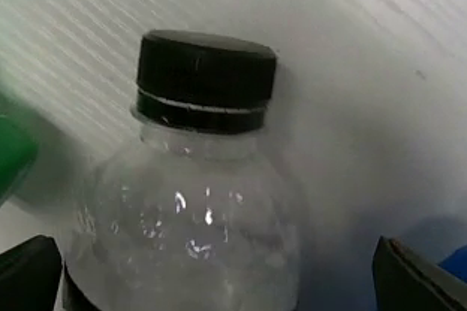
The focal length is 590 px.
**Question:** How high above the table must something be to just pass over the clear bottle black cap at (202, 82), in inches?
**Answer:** ~1.6 in

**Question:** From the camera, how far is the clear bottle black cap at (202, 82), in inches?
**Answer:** ~5.1 in

